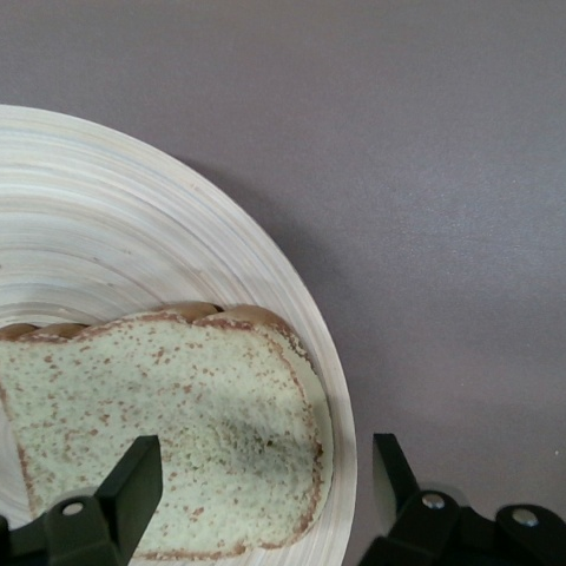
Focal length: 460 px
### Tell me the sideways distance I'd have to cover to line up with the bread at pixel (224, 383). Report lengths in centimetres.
1.8cm left.

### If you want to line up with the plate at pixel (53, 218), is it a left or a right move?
Left.

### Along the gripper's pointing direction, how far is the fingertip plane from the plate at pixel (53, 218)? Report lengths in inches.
About 1.6in.

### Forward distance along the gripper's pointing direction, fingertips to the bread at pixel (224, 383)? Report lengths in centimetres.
About 2.2cm.

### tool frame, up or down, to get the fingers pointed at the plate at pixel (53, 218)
Up.

